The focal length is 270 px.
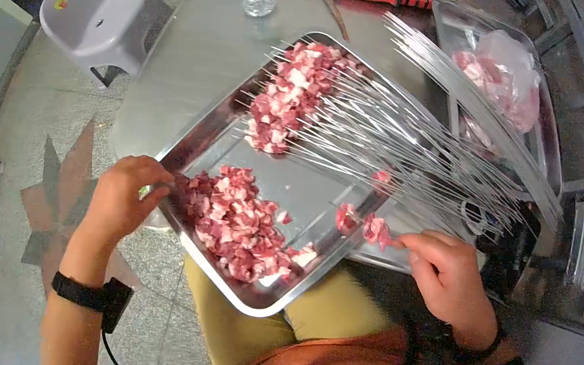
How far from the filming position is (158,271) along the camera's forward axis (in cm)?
86.6

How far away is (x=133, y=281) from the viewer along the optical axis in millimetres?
822

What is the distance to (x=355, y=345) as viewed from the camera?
1.072 feet

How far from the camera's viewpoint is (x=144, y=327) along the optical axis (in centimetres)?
82.1

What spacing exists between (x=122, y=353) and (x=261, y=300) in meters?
0.93

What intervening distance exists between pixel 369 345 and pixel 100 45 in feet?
4.35

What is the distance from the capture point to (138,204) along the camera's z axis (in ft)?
0.81

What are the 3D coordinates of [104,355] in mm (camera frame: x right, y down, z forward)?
(-226, 214, 216)

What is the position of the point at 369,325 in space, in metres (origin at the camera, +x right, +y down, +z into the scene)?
(0.125, 0.221, 0.363)

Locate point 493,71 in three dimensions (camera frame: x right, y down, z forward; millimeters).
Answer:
(301, -161, 287)

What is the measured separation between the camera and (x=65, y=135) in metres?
1.01

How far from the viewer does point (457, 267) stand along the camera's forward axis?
18.5cm

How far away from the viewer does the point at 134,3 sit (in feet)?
2.41

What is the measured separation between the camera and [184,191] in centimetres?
35.7
